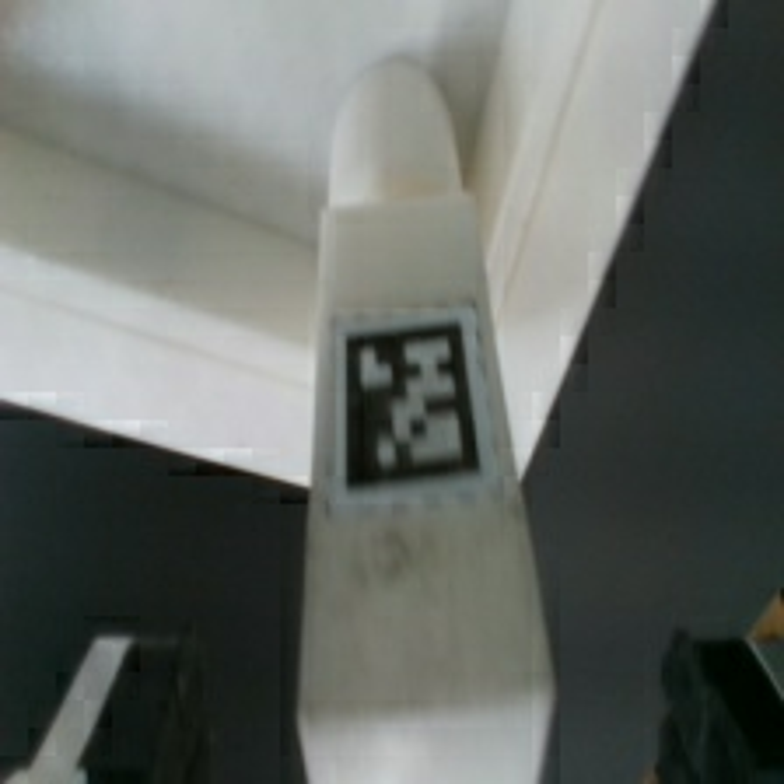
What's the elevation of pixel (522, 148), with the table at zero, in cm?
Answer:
2.9 cm
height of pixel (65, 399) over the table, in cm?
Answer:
2.7 cm
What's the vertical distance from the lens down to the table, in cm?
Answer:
13.2 cm
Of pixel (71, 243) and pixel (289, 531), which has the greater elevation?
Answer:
pixel (71, 243)
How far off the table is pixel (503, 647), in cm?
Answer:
9.3 cm
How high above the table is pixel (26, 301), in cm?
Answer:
2.7 cm
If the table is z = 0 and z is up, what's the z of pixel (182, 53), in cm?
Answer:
0.0 cm
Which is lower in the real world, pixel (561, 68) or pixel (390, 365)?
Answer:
pixel (561, 68)
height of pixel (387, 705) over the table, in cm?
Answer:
9.7 cm
